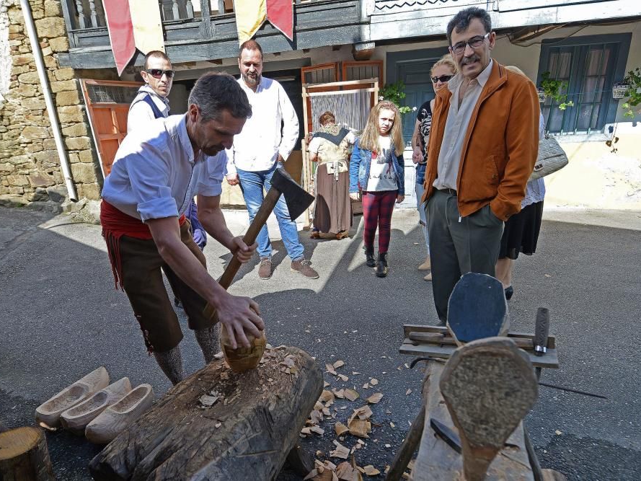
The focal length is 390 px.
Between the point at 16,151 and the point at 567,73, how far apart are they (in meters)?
10.2

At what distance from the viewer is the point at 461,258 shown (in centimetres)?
253

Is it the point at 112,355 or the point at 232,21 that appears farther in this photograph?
the point at 232,21

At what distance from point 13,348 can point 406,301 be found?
11.4 feet

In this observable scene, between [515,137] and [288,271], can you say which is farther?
[288,271]

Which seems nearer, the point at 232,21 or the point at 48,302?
the point at 48,302

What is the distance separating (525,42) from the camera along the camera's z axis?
6261 millimetres

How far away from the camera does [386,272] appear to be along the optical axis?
4.45 m

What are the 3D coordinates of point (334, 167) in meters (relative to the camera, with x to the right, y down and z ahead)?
(0.19, -1.00, 5.42)

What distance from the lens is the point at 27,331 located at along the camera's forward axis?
366cm

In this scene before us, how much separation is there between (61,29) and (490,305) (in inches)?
338

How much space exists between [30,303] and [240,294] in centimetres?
220

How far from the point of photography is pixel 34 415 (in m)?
2.58

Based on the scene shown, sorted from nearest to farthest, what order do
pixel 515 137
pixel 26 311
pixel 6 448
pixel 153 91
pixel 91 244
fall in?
pixel 6 448 → pixel 515 137 → pixel 153 91 → pixel 26 311 → pixel 91 244

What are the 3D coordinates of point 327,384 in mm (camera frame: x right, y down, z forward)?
(52, 1016, 2775)

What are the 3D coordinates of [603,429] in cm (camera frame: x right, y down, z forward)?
(166, 111, 229)

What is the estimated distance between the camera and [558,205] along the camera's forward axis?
22.4ft

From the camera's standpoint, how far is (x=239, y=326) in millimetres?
1628

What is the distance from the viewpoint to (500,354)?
37.4 inches

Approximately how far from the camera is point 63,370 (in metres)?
3.09

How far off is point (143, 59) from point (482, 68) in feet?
21.5

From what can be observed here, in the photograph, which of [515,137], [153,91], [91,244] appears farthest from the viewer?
[91,244]

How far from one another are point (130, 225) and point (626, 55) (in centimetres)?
753
